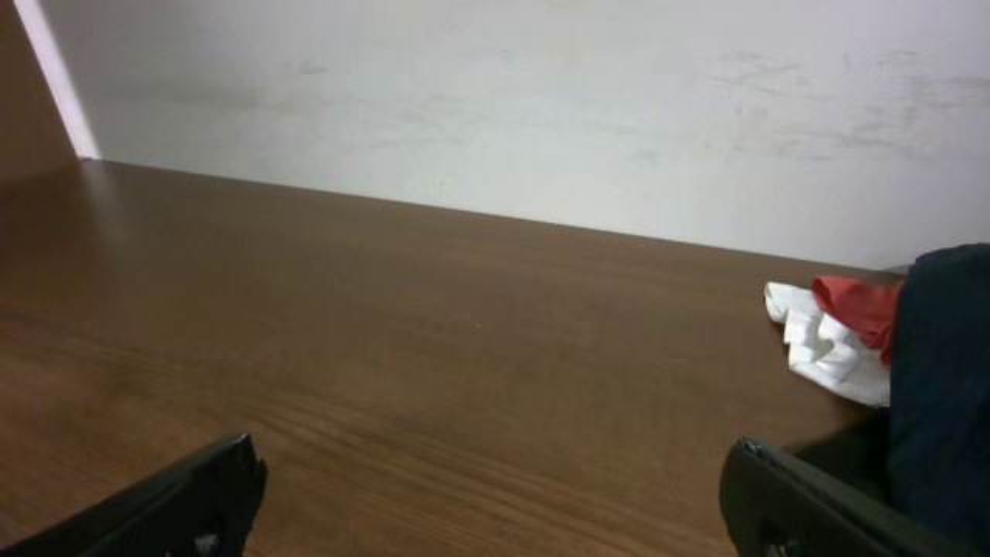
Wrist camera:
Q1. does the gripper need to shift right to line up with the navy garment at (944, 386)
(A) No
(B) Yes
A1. (B)

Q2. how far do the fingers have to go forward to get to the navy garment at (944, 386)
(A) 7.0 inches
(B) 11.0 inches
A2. (A)

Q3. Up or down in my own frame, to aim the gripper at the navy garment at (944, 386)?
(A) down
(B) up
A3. (A)

